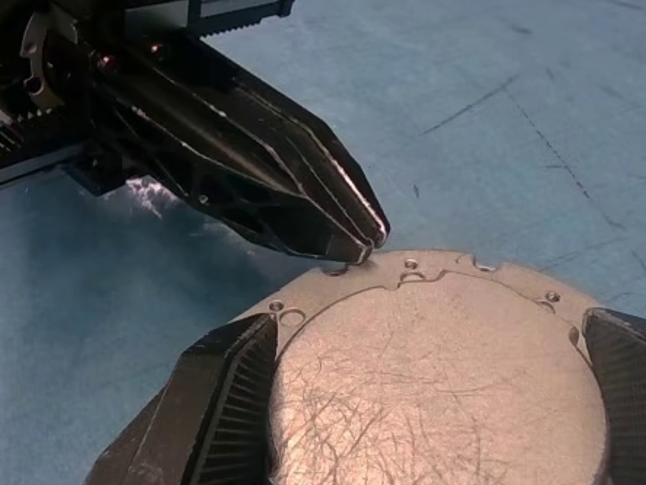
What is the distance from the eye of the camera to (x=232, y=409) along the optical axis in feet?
0.257

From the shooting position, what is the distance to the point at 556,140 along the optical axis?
8.75 inches

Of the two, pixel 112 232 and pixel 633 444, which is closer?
pixel 633 444

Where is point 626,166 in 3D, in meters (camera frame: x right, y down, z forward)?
(0.113, -0.028, 0.207)

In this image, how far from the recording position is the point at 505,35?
292 mm

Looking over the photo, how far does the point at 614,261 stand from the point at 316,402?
124mm

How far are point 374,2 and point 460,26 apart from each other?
57 mm

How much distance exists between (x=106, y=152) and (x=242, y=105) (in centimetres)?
4.1

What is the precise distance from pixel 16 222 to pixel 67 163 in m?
0.078

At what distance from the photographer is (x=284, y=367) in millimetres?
100

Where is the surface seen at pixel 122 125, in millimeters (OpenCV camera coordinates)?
(-46, -27, 139)

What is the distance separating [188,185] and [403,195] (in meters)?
0.094

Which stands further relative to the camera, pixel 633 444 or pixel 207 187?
pixel 207 187

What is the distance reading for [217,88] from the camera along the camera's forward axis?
0.141 m

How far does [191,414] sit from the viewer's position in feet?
0.238

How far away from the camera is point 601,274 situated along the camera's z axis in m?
0.171

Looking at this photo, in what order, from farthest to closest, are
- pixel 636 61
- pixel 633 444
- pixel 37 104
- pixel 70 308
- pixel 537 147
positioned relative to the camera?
1. pixel 636 61
2. pixel 537 147
3. pixel 70 308
4. pixel 37 104
5. pixel 633 444

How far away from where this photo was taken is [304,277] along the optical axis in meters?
0.122

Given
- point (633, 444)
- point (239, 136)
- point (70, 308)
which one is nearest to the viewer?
point (633, 444)

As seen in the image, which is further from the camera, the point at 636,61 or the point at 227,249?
the point at 636,61

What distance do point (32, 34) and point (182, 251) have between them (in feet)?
0.253

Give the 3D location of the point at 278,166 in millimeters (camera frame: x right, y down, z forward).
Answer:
(-9, -16, 124)

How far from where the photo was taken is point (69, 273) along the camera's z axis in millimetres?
197
